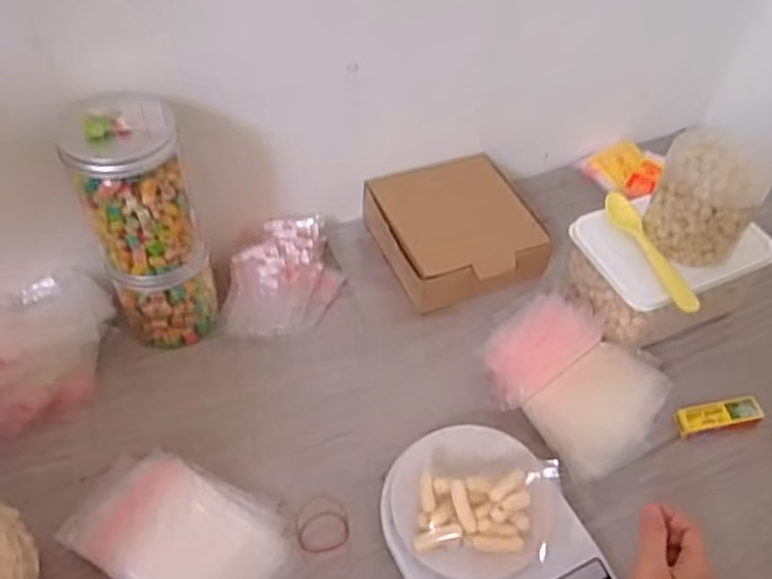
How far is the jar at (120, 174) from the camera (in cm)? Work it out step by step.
Endpoints: (108, 96), (148, 277)
True span ≈ 15.6 cm
Span in the image = √((148 − 108)² + (277 − 96)²) = 185 px
Focal length ≈ 710 px
Distance from the camera = focal length × true span ÷ span in the image = 710 × 15.6 ÷ 185 = 59.9 cm
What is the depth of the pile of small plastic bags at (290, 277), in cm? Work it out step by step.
Endpoints: (279, 219), (279, 337)
True span ≈ 12.4 cm
Span in the image = 337 − 219 = 118 px
Distance from the camera = focal length × true span ÷ span in the image = 710 × 12.4 ÷ 118 = 74.6 cm
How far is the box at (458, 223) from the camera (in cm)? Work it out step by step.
Endpoints: (381, 252), (527, 204)
True span ≈ 17.2 cm
Span in the image = √((527 − 381)² + (252 − 204)²) = 154 px
Distance from the camera = focal length × true span ÷ span in the image = 710 × 17.2 ÷ 154 = 79.3 cm
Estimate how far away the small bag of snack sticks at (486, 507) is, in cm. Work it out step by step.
Endpoints: (418, 492), (559, 479)
True span ≈ 11.5 cm
Span in the image = √((559 − 418)² + (492 − 479)²) = 142 px
Distance from the camera = focal length × true span ÷ span in the image = 710 × 11.5 ÷ 142 = 57.5 cm
